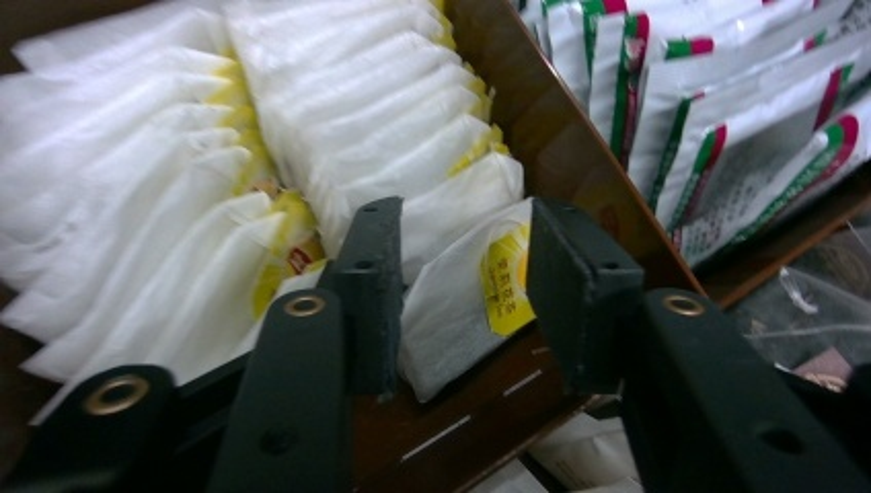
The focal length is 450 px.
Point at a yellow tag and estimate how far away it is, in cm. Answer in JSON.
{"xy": [506, 284], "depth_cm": 11.5}
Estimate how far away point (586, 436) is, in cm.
9.4
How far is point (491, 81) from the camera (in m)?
0.129
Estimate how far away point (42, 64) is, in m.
0.093
